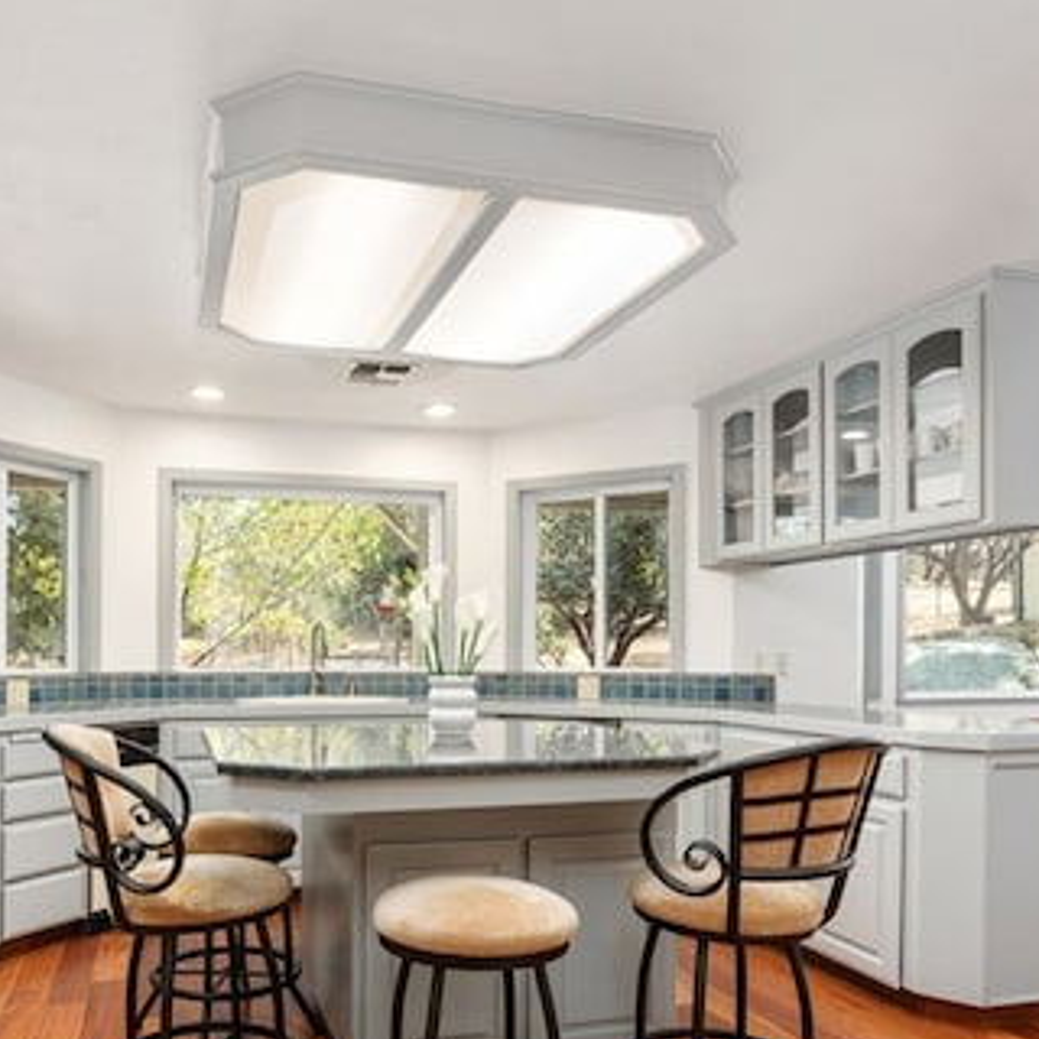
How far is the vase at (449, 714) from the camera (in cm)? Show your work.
Opposite edges: (452, 673), (452, 746)
Physical size ≈ 21.2 cm
Size in the image = 746 - 673 = 73 px
Focal length ≈ 980 px
Distance from the camera = focal length · physical size / size in the image = 980 · 21.2 / 73 = 284.6 cm
